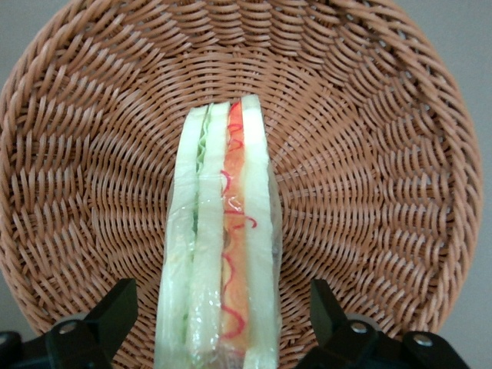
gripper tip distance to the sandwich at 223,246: 4.3 centimeters
